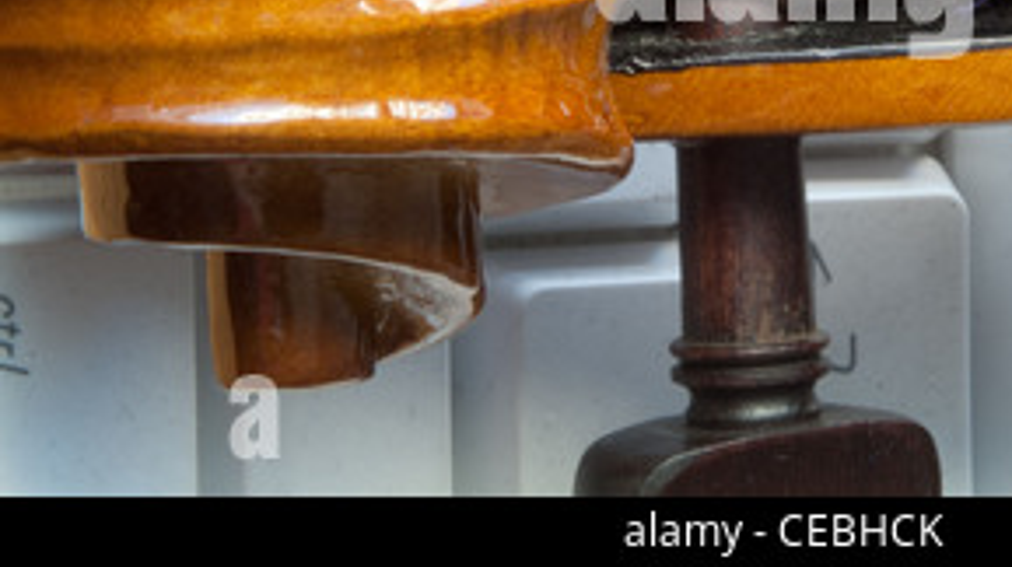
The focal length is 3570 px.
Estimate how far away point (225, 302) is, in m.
0.195
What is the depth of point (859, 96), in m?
0.194
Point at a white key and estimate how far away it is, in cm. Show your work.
Location: (628, 323)
Endpoints: (456, 386), (964, 271)
Size in pixels = √((964 − 456)² + (386 − 271)²) = 521 px
Real size ≈ 3.8 cm
Depth = focal length × real size ÷ size in pixels = 3570 × 3.8 ÷ 521 = 26.0 cm
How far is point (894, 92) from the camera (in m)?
0.193
